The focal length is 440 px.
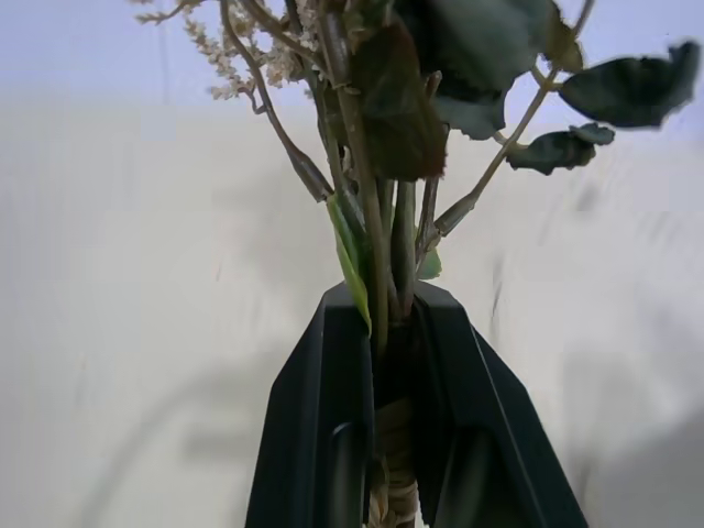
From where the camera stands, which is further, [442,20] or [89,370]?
[89,370]

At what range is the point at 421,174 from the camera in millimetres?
68

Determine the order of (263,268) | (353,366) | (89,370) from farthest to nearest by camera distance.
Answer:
(263,268) → (89,370) → (353,366)

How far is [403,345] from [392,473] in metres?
0.022

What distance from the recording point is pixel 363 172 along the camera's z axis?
2.74 inches

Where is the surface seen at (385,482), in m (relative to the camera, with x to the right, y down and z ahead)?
(0.006, 0.038, 0.075)

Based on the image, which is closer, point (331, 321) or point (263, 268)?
point (331, 321)

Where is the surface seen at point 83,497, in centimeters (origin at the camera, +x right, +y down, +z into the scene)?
(-11.6, 10.0, 18.4)

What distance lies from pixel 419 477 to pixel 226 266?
25.3cm

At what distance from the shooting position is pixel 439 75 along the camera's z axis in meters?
0.073

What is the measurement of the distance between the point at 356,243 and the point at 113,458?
0.189 meters

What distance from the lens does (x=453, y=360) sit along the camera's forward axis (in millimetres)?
67

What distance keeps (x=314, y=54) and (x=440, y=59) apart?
22 mm

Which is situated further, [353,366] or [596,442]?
[596,442]

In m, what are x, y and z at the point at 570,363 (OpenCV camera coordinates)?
(0.143, 0.065, 0.283)

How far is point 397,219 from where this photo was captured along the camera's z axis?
0.076m

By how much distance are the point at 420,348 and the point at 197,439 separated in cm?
17.7

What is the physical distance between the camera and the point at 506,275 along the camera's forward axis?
340 millimetres

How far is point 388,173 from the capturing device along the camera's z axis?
0.226 feet

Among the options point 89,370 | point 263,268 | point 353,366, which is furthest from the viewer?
point 263,268

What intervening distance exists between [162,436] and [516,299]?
0.814ft

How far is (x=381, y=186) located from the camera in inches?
2.82

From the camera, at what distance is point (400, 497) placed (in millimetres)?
77
